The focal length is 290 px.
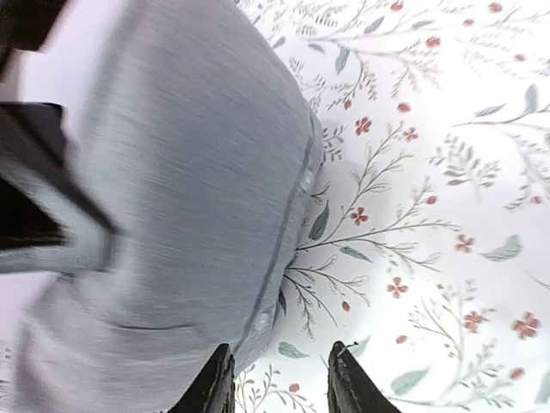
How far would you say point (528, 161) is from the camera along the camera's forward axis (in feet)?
0.46

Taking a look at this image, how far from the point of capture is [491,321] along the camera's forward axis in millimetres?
135

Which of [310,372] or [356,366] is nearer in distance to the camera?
[356,366]

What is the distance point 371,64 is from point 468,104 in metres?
0.11

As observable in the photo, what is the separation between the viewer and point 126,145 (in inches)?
3.62

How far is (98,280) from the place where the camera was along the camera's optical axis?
9.4cm

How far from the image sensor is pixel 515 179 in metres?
0.14

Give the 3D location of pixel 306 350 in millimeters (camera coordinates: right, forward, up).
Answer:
(24, 215, -117)

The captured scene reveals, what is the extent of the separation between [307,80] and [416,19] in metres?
0.14

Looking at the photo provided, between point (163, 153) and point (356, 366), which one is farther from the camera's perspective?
point (163, 153)

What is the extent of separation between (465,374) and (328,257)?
0.14 metres

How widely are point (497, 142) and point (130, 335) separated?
24.5 centimetres

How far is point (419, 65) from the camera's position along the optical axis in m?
0.21

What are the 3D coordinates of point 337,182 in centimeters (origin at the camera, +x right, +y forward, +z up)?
(5.1, 24.1, 1.8)

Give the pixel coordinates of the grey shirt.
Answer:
(172, 214)

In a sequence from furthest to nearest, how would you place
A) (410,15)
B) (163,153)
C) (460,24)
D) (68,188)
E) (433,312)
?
(410,15)
(460,24)
(433,312)
(163,153)
(68,188)

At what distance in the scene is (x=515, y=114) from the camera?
15.1 centimetres

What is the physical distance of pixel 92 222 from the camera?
0.230 feet
